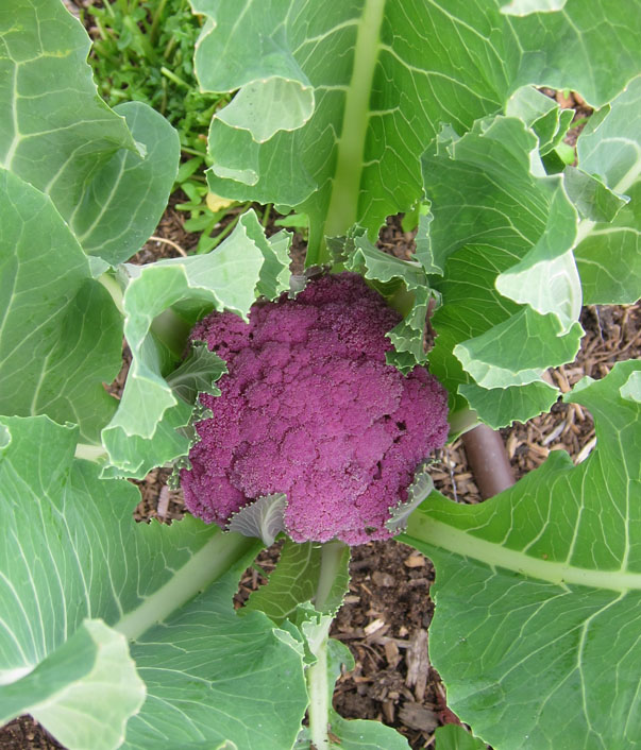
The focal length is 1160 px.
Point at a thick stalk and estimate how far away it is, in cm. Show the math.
Pixel: (321, 648)
Opposite edges: (317, 748), (330, 542)
Span in the image = √((330 - 317)² + (748 - 542)²) = 206 px
True span ≈ 12.1 cm
Distance from the camera = focal length · true span / span in the image = 1160 · 12.1 / 206 = 68.1 cm
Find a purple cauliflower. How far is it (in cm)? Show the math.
Pixel: (313, 415)
Opposite edges: (289, 534), (353, 275)
Span in the image = √((353 - 289)² + (534 - 275)²) = 267 px
True span ≈ 15.3 cm
Distance from the camera = focal length · true span / span in the image = 1160 · 15.3 / 267 = 66.5 cm
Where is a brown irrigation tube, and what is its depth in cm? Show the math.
Pixel: (488, 460)
Opposite edges: (476, 427), (499, 492)
Span in the image = √((499 - 476)² + (492 - 427)²) = 69 px
True span ≈ 4.8 cm
Distance from the camera = focal length · true span / span in the image = 1160 · 4.8 / 69 = 80.7 cm
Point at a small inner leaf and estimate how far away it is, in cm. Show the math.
Pixel: (411, 499)
Opposite edges: (391, 531), (427, 464)
Span in the image = √((427 - 391)² + (531 - 464)²) = 76 px
True span ≈ 4.4 cm
Distance from the camera = focal length · true span / span in the image = 1160 · 4.4 / 76 = 67.2 cm
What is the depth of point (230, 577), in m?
0.698
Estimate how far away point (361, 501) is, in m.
0.674
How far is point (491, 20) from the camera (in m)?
0.555
